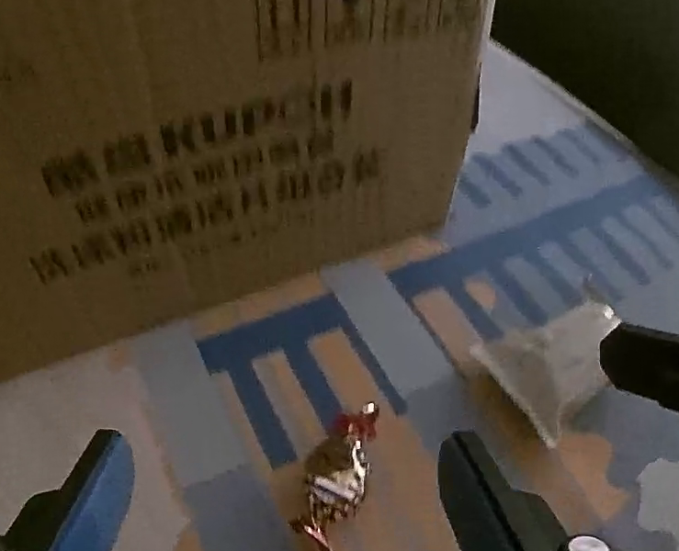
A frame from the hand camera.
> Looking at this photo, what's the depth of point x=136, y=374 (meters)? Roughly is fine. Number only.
0.21
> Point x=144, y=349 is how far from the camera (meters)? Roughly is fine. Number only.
0.22
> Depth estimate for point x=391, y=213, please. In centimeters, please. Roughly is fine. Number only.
24
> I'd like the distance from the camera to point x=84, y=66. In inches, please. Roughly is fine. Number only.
5
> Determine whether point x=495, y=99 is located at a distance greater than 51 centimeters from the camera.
no
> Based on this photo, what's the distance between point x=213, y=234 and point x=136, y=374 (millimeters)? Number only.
65
